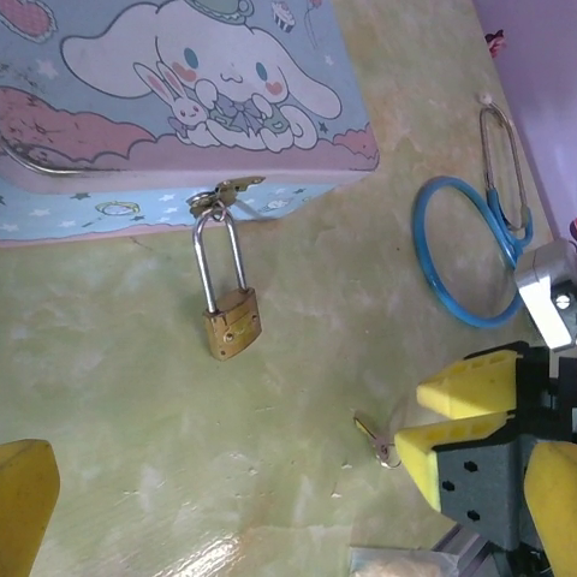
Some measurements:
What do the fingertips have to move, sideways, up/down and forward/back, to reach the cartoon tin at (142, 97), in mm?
Should be 50 mm left, 52 mm up and 96 mm forward.
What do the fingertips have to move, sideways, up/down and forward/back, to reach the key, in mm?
Should be 52 mm right, 152 mm down and 142 mm forward.
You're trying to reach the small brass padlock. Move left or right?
The answer is left.
